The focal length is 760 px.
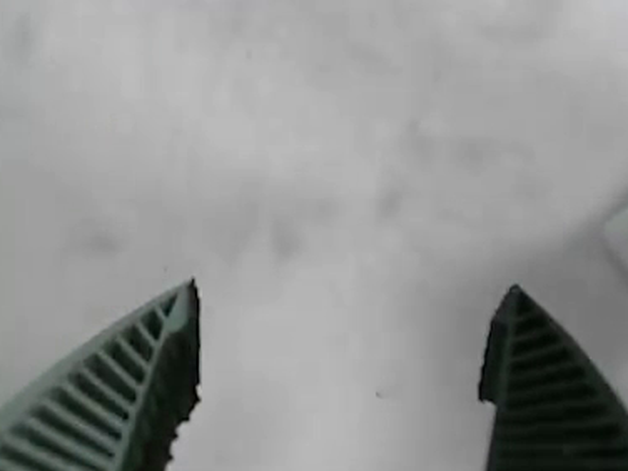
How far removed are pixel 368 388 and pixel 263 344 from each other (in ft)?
0.076

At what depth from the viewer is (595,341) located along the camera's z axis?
163 mm

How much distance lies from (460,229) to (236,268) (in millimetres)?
47

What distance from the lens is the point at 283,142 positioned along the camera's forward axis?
16.2 cm

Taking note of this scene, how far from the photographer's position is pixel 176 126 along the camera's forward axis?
0.162 metres

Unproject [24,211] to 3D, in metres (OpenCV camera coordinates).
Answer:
(-0.063, -0.005, 0.161)

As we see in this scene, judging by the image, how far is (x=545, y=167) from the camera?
162mm

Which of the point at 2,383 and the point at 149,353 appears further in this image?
the point at 2,383

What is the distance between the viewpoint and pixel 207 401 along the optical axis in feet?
0.529

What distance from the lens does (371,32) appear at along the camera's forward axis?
6.38 inches

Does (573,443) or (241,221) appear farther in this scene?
(241,221)

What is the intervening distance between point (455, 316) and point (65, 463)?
9.3cm

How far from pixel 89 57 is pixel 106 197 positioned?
0.032 m

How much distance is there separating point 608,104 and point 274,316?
0.081m

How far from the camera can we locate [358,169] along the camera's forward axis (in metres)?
0.162

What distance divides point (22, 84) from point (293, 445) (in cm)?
9.7

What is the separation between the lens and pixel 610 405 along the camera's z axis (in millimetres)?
104

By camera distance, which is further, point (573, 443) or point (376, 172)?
point (376, 172)

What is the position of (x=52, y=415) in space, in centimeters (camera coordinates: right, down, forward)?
(-3.3, 2.3, 9.6)

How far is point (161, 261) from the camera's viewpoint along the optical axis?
16.1 centimetres

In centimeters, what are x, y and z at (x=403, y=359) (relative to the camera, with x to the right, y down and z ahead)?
(1.8, 2.5, 16.2)
